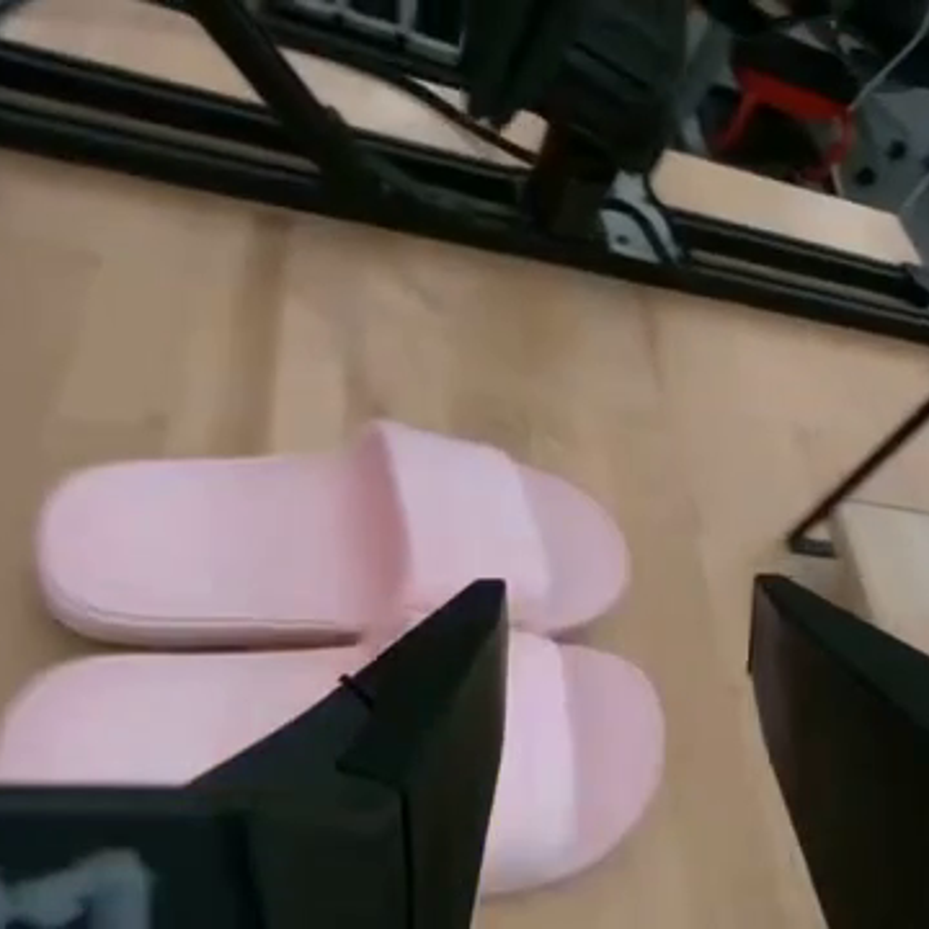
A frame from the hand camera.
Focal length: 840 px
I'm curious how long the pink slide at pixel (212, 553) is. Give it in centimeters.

roughly 24.7 cm

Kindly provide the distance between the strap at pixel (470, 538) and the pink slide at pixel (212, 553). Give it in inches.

roughly 4.1 in

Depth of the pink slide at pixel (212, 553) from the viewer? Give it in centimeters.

roughly 33.9 cm

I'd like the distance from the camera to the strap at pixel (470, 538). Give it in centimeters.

roughly 35.0 cm

